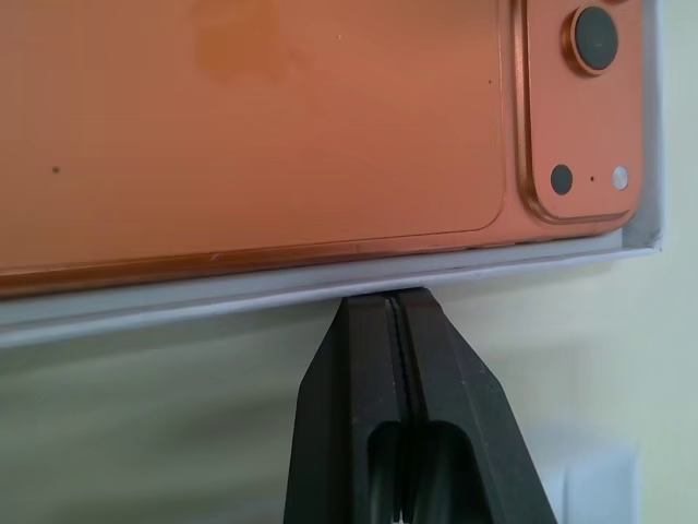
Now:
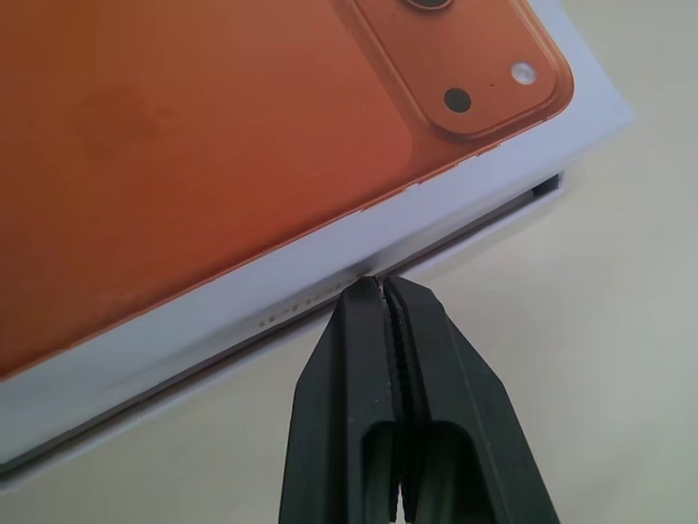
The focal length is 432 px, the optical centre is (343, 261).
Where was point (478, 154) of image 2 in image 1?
moved
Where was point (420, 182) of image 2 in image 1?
moved
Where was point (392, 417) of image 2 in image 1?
on the gripper
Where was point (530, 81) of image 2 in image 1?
moved
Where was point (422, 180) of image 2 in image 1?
moved
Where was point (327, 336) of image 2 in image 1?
on the gripper
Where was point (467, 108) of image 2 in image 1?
moved
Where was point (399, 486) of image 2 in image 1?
on the gripper
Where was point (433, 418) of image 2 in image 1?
on the gripper
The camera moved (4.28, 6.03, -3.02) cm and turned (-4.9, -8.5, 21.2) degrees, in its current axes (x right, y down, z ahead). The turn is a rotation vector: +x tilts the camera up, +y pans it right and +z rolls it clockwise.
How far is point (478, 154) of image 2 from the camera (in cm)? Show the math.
Same point in image 1: it moved, so can't triangulate
Estimated depth ≈ 9.3 cm
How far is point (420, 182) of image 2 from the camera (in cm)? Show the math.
Same point in image 1: it moved, so can't triangulate
Estimated depth ≈ 8.9 cm
